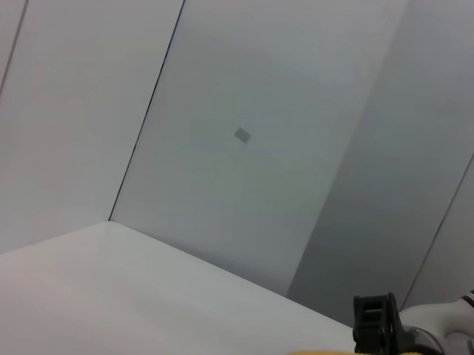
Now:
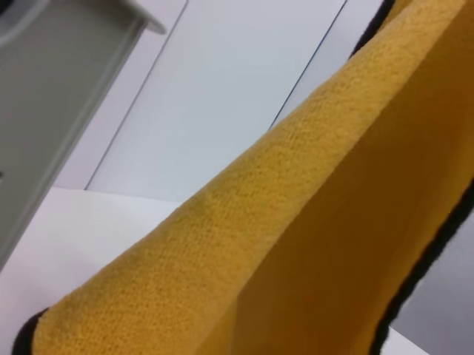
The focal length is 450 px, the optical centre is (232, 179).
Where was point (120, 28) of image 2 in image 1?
out of view
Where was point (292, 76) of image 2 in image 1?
[147, 82]
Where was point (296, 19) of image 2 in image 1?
[135, 32]
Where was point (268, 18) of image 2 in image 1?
[104, 42]
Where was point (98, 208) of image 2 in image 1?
out of view
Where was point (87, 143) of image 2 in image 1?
out of view
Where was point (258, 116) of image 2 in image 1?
[121, 131]
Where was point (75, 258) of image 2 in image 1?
out of view
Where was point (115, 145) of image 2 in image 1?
out of view
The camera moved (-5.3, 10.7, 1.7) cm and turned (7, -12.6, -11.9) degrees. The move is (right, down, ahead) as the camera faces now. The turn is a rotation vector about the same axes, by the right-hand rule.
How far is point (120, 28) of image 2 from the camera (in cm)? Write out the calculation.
Match in image 1: out of view, so can't triangulate
Estimated depth ≈ 16.1 cm
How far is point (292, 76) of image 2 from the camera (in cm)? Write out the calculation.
Match in image 1: (147, 82)
Lens distortion: small
Without the rotation = (147, 82) rotated by (-7, 12.6, 11.9) degrees = (262, 134)
Parallax in y = 134 - 76 = 58 px
Pixels from centre = 134 - 179 = -45 px
Depth = (focal length * move down - pixels from centre * move ahead) / parallax = (450 * 10.7 - (-45) * 1.7) / 58 = (4815 - (-76.5)) / 58 = 4891.5 / 58 = 84.3 cm
